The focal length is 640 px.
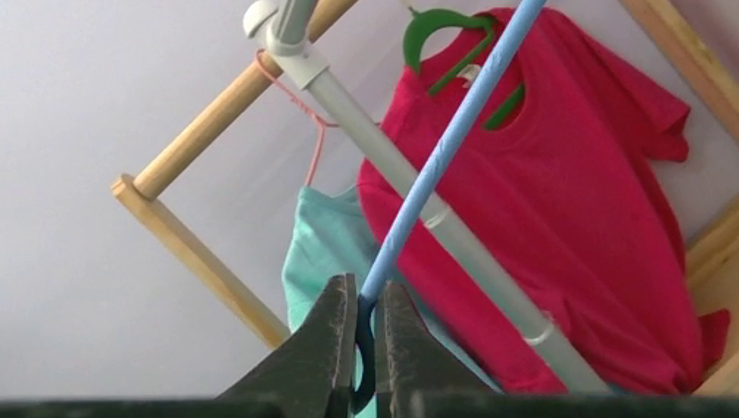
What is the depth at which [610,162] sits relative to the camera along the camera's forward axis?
2.190 ft

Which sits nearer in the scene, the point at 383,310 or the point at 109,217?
the point at 383,310

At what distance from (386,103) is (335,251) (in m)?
0.304

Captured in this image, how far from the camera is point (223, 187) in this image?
30.96 inches

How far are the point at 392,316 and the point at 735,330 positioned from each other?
2.322ft

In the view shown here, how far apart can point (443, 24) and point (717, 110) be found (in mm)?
310

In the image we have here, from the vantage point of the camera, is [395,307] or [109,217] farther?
[109,217]

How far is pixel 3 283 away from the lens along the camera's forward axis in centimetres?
80.9

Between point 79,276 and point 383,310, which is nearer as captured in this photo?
point 383,310

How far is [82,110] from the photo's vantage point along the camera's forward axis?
77.2cm

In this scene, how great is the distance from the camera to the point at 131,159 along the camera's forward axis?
78.4 centimetres

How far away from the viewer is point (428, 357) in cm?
9.3

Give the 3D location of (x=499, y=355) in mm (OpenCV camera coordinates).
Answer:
(103, 117, 503)

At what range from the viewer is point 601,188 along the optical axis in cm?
65.5

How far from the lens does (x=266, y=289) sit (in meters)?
0.808

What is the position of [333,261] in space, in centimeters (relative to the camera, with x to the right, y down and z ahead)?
(-2.8, 4.2, 50.2)

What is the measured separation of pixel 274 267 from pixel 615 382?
1.382 ft

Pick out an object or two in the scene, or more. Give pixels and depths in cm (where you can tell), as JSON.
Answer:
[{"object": "light blue hanger", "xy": [484, 77]}, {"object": "red shirt", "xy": [541, 179], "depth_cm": 62.9}]
